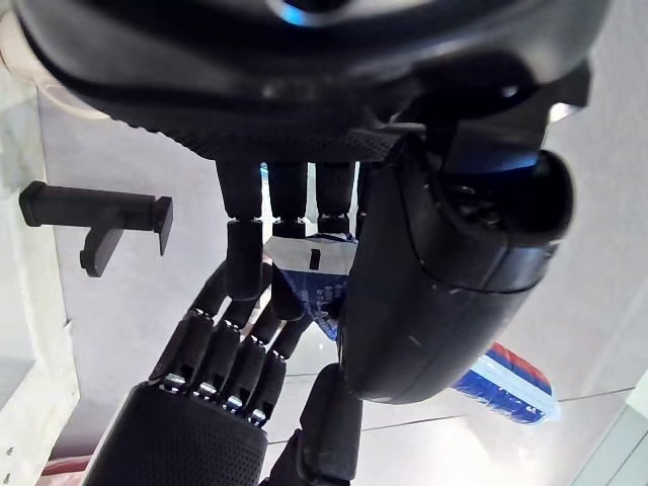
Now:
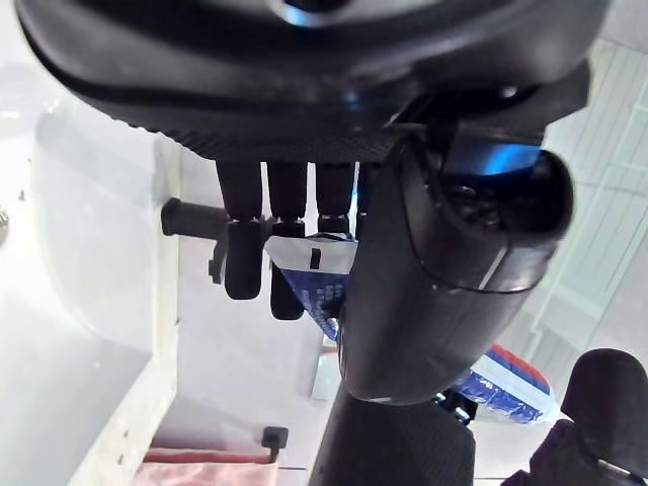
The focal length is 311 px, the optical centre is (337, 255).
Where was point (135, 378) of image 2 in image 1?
[13, 389]
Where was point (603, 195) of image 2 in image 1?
hidden
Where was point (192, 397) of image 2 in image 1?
[102, 400]
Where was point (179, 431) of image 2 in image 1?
[89, 437]
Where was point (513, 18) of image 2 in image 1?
on the gripper
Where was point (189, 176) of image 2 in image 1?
[56, 155]
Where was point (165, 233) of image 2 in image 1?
[29, 223]
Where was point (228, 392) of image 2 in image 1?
hidden
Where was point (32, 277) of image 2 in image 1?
out of view
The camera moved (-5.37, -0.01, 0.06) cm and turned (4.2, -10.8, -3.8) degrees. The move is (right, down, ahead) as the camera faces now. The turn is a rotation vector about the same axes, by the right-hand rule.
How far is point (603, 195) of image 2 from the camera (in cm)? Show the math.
Same point in image 1: hidden, so can't triangulate
Estimated depth ~ 58.3 cm
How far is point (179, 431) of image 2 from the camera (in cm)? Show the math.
Same point in image 1: (89, 437)
Lens distortion: small
Corrected for the turn = (89, 437) rotated by (-4.2, 10.8, 3.8) degrees = (155, 430)
Parallax in x = 155 - 179 = -24 px
Pixels from centre = 155 - 337 = -182 px
Depth = (focal length * move right - pixels from centre * move ahead) / parallax = (311 * (-5.37) - (-182) * 0.06) / (-24) = (-1670.07 - (-10.92)) / (-24) = -1659.15 / (-24) = 69.1 cm
